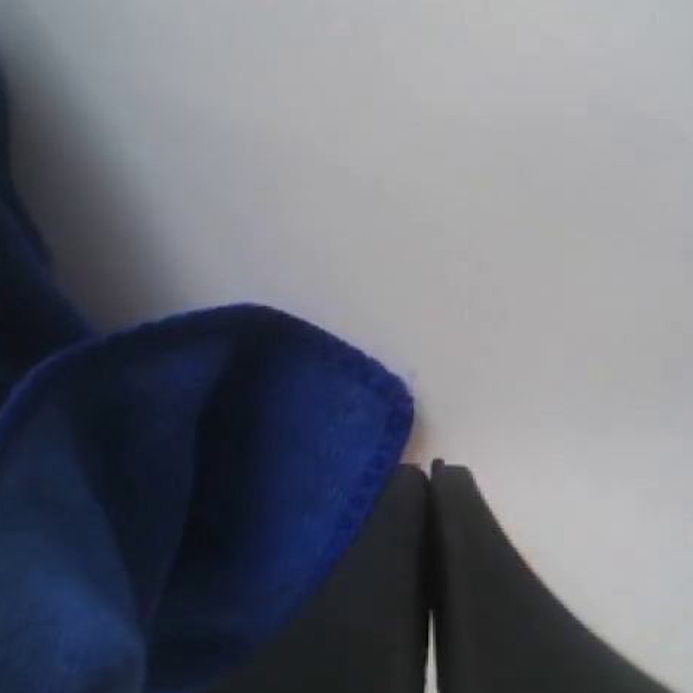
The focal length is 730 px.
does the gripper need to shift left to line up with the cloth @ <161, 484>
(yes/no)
Yes.
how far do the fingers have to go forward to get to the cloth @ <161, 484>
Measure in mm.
About 34 mm, forward only.
